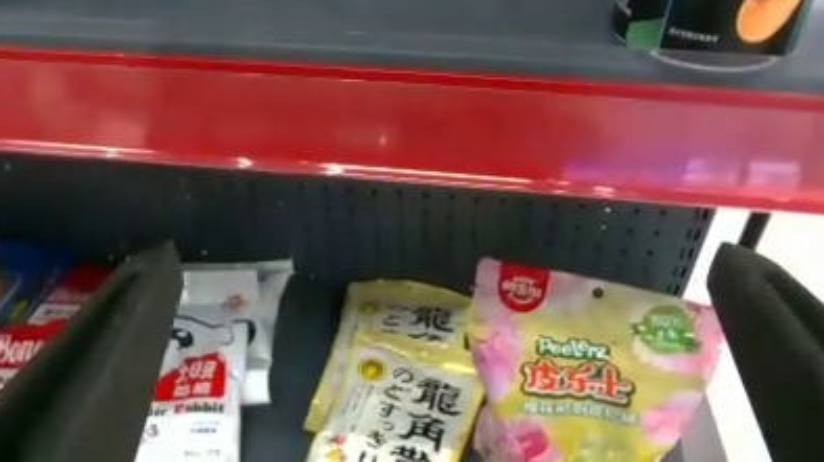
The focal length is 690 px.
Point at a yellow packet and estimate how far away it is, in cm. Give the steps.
Location: (387, 444)
Opposite edges: (331, 412), (460, 454)
Apparent span = √((460 − 331)² + (454 − 412)²) = 136 px
True span ≈ 12.0 cm
Distance from the camera = focal length × true span ÷ apparent span = 690 × 12.0 ÷ 136 = 60.9 cm
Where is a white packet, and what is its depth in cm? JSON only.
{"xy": [189, 456], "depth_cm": 59.8}
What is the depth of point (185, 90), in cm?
24.9
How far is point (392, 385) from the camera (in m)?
0.641
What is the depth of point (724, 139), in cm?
23.3
